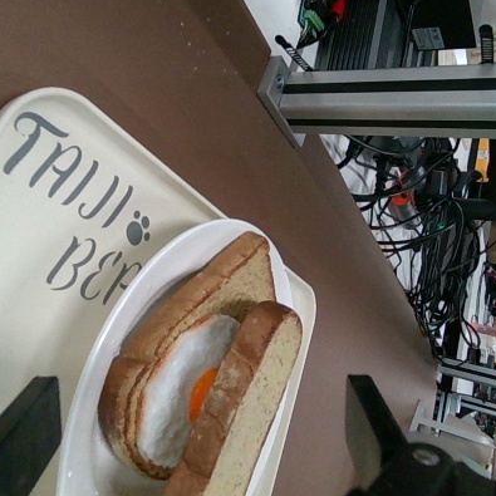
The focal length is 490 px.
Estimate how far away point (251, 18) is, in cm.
36.9
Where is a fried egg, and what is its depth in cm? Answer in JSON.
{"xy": [176, 389], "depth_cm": 27.2}
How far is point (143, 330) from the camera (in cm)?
26.9
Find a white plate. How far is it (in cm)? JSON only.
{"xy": [89, 471], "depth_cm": 26.7}
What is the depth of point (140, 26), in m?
0.271
